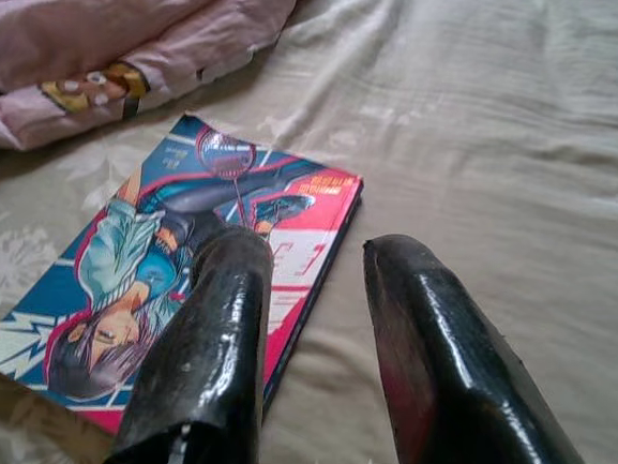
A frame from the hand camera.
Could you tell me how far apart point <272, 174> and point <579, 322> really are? That's roughly 8.7 inches.
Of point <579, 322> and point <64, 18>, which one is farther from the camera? Point <64, 18> is further.
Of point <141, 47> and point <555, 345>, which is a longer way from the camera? Point <141, 47> is the farther one.
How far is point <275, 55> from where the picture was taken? 15.6 inches.
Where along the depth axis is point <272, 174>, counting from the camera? I'd say 12.1 inches.
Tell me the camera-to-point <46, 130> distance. Approximately 12.2 inches.
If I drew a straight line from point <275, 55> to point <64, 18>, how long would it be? 6.7 inches or so.
